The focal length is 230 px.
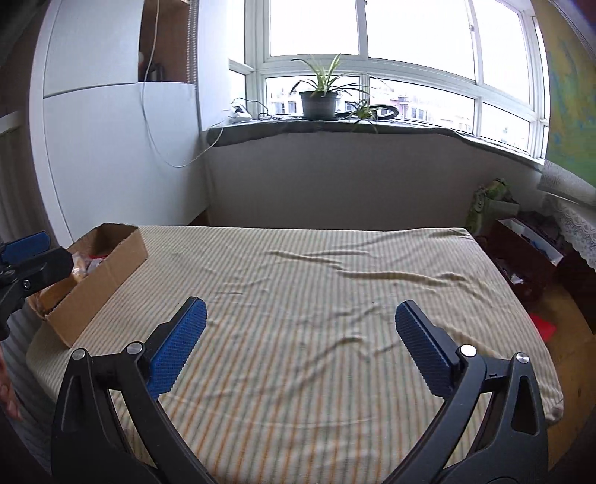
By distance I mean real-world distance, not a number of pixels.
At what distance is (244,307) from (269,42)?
161.8 cm

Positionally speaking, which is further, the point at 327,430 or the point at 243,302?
the point at 243,302

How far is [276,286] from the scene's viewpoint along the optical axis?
313 millimetres

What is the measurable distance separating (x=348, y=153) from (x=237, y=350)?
0.696 m

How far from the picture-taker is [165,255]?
38.0 centimetres

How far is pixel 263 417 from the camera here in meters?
0.154

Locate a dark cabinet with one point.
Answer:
[522,245]

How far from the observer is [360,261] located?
0.354 m

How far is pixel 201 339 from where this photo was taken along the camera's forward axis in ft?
0.748

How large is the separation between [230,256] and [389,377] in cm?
30.1

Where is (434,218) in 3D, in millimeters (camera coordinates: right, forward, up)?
(544, 803, 65)

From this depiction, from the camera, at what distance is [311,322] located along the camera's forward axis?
0.839 ft

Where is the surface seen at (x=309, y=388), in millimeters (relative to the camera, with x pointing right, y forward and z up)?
(10, 181, -144)

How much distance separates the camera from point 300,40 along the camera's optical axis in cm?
111.9

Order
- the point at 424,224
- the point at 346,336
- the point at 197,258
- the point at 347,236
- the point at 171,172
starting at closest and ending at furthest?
1. the point at 346,336
2. the point at 197,258
3. the point at 347,236
4. the point at 171,172
5. the point at 424,224

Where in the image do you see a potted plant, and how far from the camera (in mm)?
(320, 100), 733 mm

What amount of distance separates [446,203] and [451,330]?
2.382 feet

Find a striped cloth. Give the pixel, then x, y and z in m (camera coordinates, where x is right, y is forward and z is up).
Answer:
[317,282], at (0.025, 0.317, -0.067)

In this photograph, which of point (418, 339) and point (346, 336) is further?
point (346, 336)

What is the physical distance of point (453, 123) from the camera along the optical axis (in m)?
1.230
